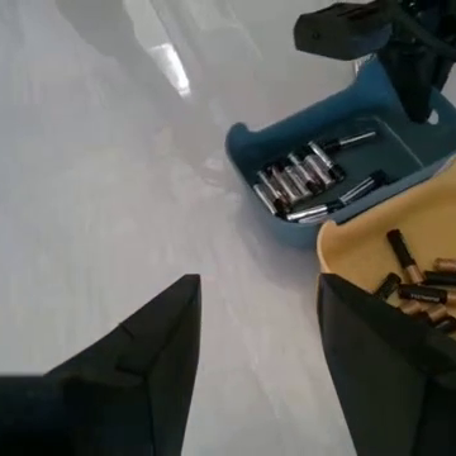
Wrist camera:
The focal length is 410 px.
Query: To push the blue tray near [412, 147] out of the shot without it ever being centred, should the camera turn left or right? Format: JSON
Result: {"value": "left"}
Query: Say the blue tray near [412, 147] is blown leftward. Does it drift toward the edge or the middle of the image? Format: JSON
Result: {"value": "the middle"}
